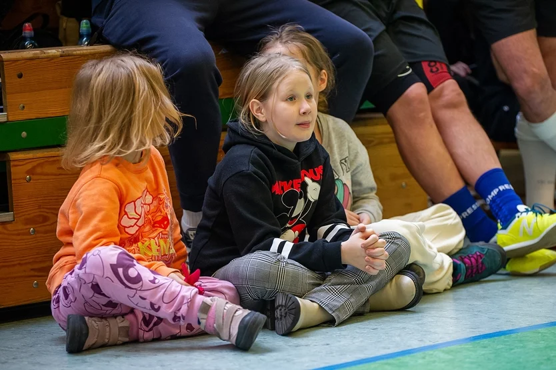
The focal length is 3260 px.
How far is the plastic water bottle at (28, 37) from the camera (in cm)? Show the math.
Edges: (27, 22), (27, 49)
True size ≈ 5.6 cm
Size in the image = 49 - 22 = 27 px
Depth = focal length * true size / size in the image = 3260 * 5.6 / 27 = 676.1 cm
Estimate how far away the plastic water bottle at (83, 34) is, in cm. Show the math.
Edges: (86, 19), (83, 45)
True size ≈ 5.5 cm
Size in the image = sqrt((86 - 83)^2 + (45 - 19)^2) = 26 px
Depth = focal length * true size / size in the image = 3260 * 5.5 / 26 = 689.6 cm
